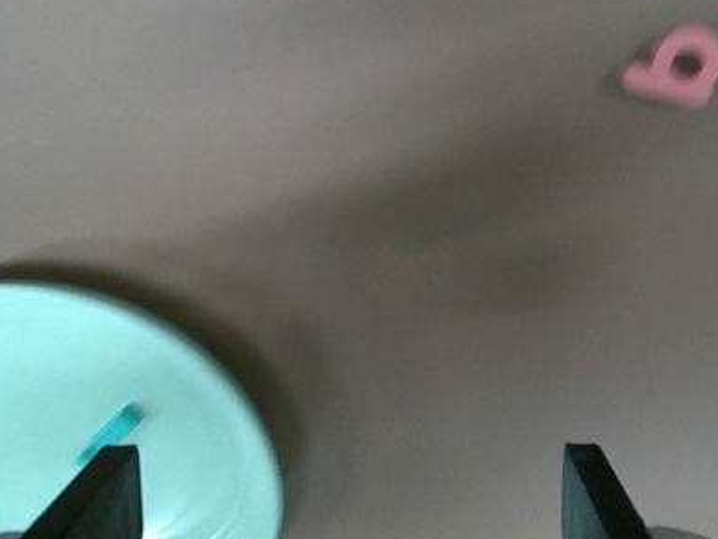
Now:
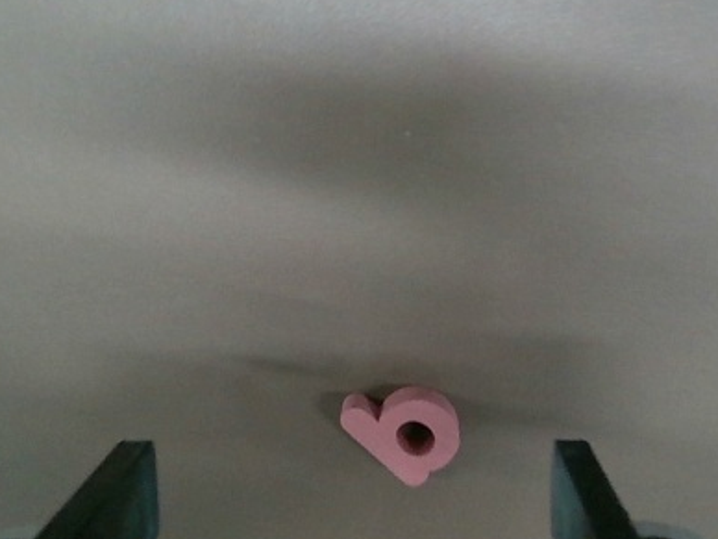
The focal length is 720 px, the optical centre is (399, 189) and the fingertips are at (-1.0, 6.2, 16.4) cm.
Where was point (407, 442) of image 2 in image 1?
[681, 73]
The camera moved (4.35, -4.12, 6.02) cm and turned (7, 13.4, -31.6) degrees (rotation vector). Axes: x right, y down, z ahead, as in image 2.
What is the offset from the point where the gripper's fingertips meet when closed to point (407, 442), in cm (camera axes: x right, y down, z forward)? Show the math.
Same point in image 1: (681, 73)
Lens distortion: small
Corrected for the turn = (681, 73) rotated by (-7, -13.4, 31.6) degrees = (502, 273)
Disparity in y = 273 - 442 = -169 px
Pixels from centre = 273 - 189 = 84 px
Depth = (focal length · move down - pixels from centre · move ahead) / disparity = (720 · (-4.12) - 84 · 6.02) / (-169) = (-2966.4 - 505.68) / (-169) = -3472.08 / (-169) = 20.5 cm
Right of the camera = (x - centre x) · depth / focal length = (407 - 399) · 20.5 / 720 = 0.2 cm
Down from the camera = (y - centre y) · depth / focal length = (442 - 189) · 20.5 / 720 = 7.2 cm
Offset = (right, down, depth) - fingertips = (0.2, 7.2, 20.5) - (-1.0, 6.2, 16.4) = (1.2, 1.0, 4.1) cm
Is that point where the fingertips would close? no
